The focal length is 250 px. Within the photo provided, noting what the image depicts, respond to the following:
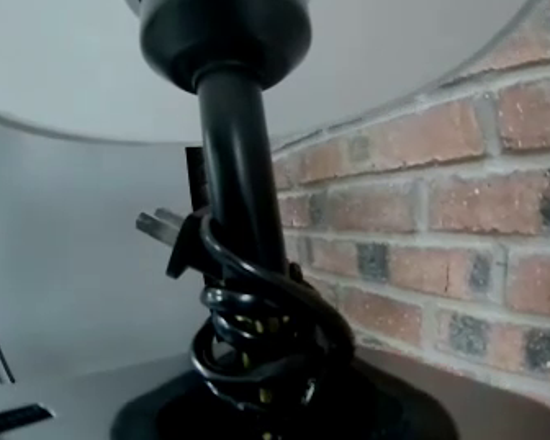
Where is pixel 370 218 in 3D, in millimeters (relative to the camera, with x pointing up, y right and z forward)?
(2, 100, 248)

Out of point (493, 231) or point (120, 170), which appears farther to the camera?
point (120, 170)

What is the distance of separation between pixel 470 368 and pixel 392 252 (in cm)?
13.5

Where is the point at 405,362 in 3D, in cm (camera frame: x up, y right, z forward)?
(-15.6, 14.1, 22.8)

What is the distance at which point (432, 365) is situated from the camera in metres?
0.199

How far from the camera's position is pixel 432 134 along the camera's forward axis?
17.8 centimetres

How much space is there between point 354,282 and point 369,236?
0.062 meters

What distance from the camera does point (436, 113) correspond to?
0.172 meters

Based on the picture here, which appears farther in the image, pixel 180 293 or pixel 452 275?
pixel 180 293

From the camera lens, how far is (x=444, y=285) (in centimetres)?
18.7

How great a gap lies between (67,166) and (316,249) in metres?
0.500

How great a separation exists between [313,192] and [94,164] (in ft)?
1.461

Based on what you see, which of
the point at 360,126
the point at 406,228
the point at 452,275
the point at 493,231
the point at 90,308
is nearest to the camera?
the point at 493,231

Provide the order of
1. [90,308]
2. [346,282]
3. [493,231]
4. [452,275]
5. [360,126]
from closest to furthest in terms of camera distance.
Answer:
[493,231], [452,275], [360,126], [346,282], [90,308]

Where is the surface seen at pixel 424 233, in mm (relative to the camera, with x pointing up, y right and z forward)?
(-12, 134, 199)

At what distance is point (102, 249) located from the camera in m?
0.451

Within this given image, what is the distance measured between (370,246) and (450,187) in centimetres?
10.4

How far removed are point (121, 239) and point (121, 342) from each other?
22.9 cm

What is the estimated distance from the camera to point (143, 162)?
49.7 cm

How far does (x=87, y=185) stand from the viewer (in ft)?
1.422

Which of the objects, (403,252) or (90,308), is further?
(90,308)

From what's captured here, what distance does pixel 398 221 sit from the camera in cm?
22.0

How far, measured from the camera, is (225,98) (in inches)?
2.86
